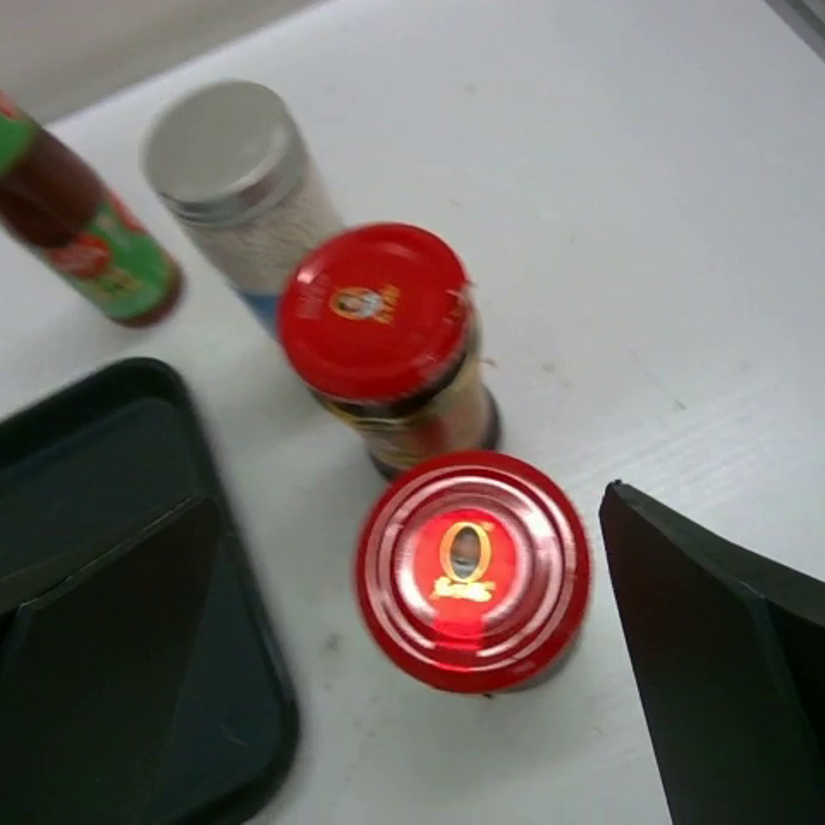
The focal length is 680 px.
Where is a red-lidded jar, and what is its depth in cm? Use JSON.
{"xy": [473, 554], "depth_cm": 18.4}
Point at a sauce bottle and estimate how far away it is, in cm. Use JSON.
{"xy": [35, 184], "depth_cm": 30.5}
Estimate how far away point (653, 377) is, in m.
0.337
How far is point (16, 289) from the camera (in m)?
0.440
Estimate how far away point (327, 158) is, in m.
0.433
